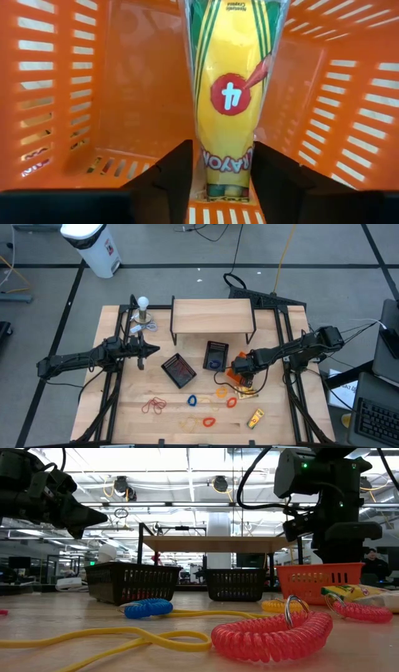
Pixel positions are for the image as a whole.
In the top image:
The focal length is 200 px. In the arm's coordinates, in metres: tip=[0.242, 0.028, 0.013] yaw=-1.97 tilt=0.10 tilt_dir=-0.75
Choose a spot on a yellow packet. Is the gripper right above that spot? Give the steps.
Yellow packet: at (232, 93)
Where the gripper would land: (219, 147)
Offset right in the image ≈ 0.000 m
Offset up in the image ≈ 0.035 m
Image right, in the arm's axes = (cos(yaw), sin(yaw)) = (cos(-1.97), sin(-1.97)) = (-0.389, -0.921)
Image up, in the arm's axes = (-sin(yaw), cos(yaw)) = (0.921, -0.389)
Move = offset right × image right + offset up × image up = 0.000 × (-0.389, -0.921) + 0.035 × (0.921, -0.389) = (0.032, -0.014) m
New position = tip + move = (0.242, 0.028) + (0.032, -0.014) = (0.274, 0.014) m
Distance to move = √(0.032² + (-0.014)²) = 0.035 m
Lined up (within 0.02 m)? 0.035 ≥ 0.02, so no
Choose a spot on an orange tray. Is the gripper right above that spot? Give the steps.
Orange tray: at (69, 93)
Where the gripper would land: (219, 147)
Offset right in the image ≈ -0.108 m
Offset up in the image ≈ 0.021 m
Image right, in the arm's axes = (cos(yaw), sin(yaw)) = (cos(-1.97), sin(-1.97)) = (-0.389, -0.921)
Image up, in the arm's axes = (-sin(yaw), cos(yaw)) = (0.921, -0.389)
Move = offset right × image right + offset up × image up = -0.108 × (-0.389, -0.921) + 0.021 × (0.921, -0.389) = (0.061, 0.091) m
New position = tip + move = (0.242, 0.028) + (0.061, 0.091) = (0.303, 0.119) m
Distance to move = √(0.061² + 0.091²) = 0.110 m
Lined up (within 0.02 m)? 0.110 ≥ 0.02, so no
